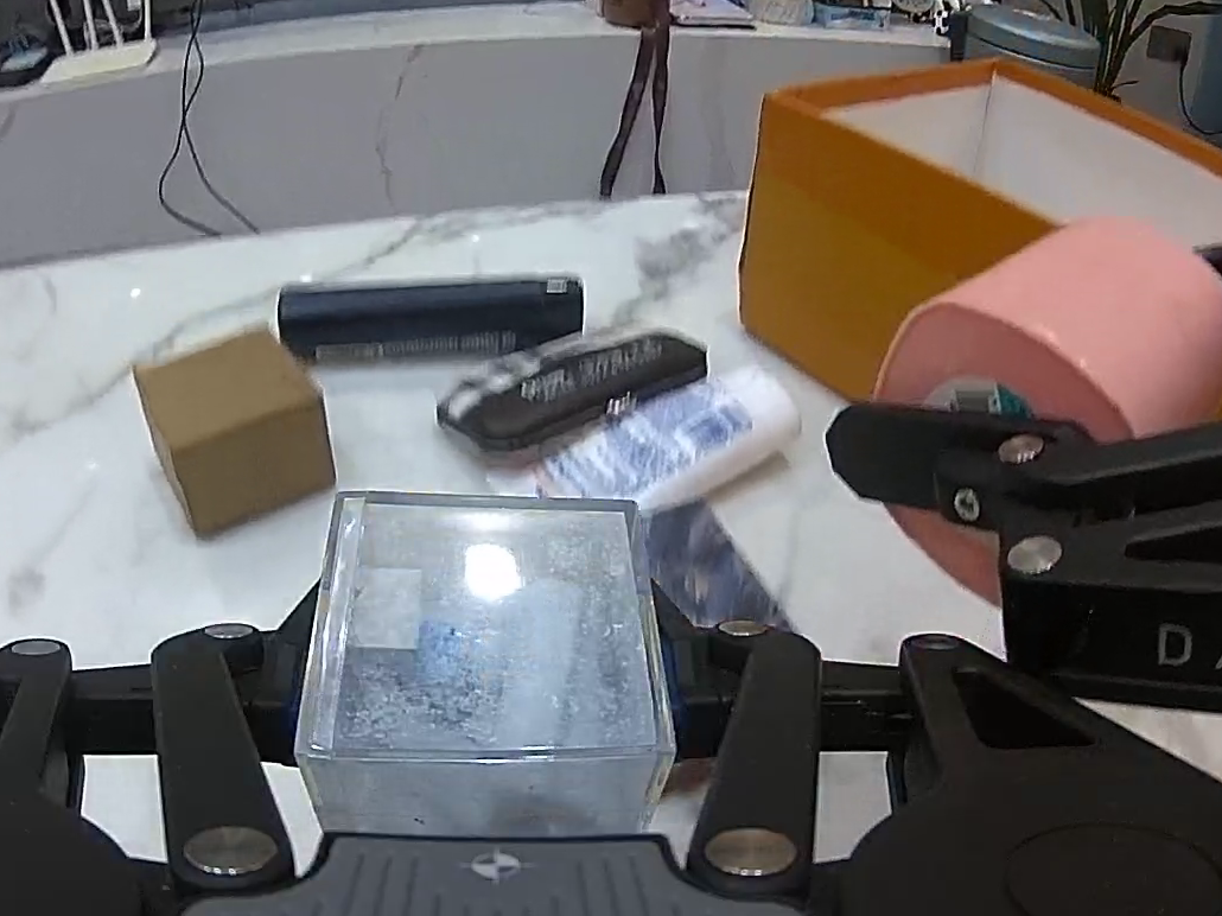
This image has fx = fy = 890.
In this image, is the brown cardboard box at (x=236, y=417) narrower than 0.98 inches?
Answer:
no
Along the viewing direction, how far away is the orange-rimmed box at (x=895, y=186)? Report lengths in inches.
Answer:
about 11.7 inches
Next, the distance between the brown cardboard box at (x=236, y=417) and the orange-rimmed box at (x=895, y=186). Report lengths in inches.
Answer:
about 9.8 inches
